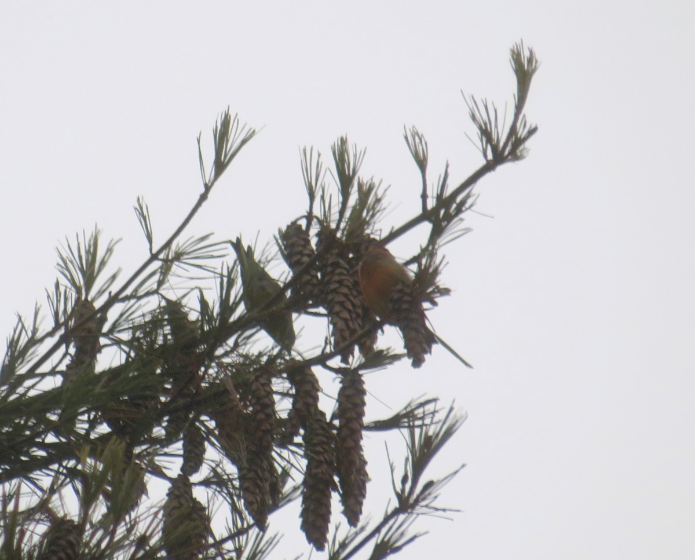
Q1. Does the spot at (138, 423) lie beyond 2 meters of the camera? Write 1 for yes and 0 for no.
A1. 0

Q2. depth of the hanging pine cone at (260, 447)
A2. 1.17 meters

Q3. How far from the camera would you say the perched bird at (397, 302) is?
A3. 1.12 meters

Q4. Find the depth of the spot at (146, 347).
A4. 1.26 meters

Q5. distance from the perched bird at (397, 302) to the spot at (178, 414)?
A5. 0.27 meters

